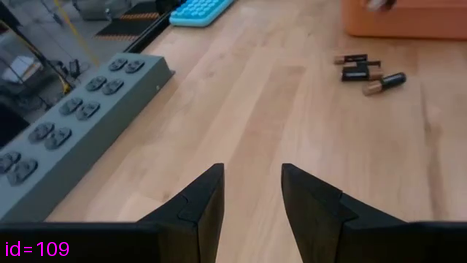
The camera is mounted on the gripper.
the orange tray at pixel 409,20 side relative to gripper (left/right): right
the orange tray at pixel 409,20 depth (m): 0.313
